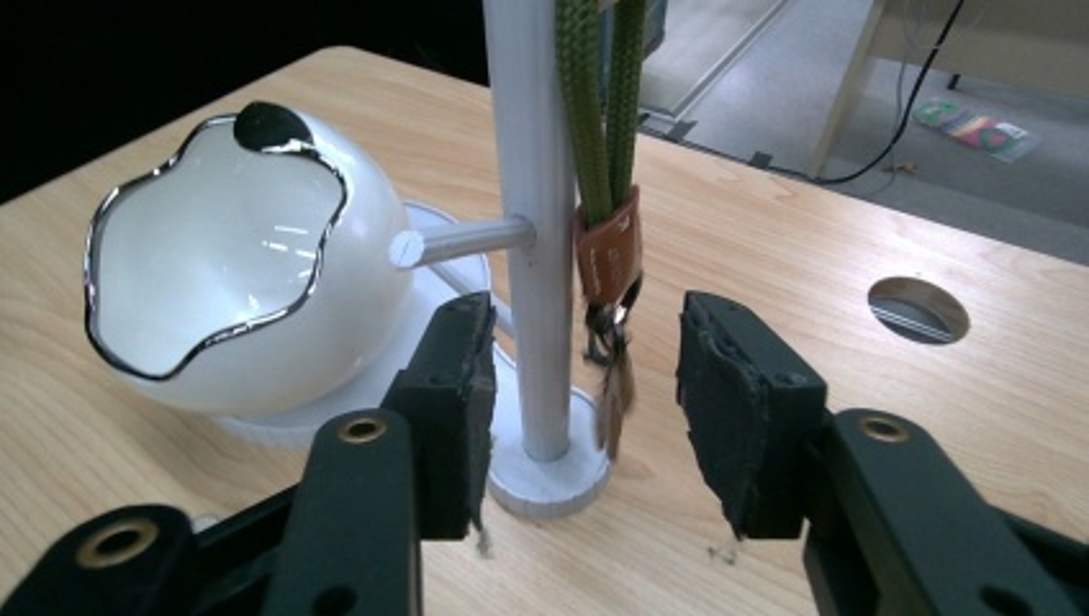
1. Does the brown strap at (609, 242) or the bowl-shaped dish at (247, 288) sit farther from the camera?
The bowl-shaped dish
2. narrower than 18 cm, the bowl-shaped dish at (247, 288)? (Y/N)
Y
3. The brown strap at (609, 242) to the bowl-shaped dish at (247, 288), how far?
Roughly 22.1 cm
